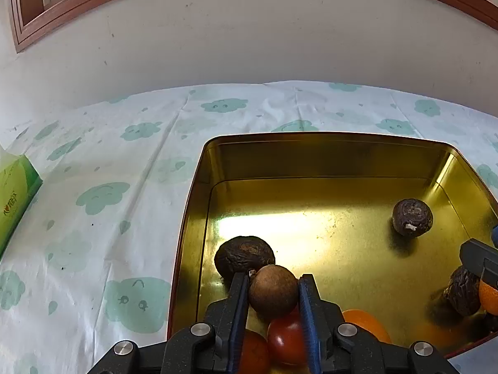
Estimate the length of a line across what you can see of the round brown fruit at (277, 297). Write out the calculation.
Physical size ≈ 2.5 cm
Edges: (258, 270), (289, 313)
Size in the image = √((289 − 258)² + (313 − 270)²) = 53 px
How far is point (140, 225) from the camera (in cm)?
20.0
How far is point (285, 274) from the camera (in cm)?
11.4
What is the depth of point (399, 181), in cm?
23.5
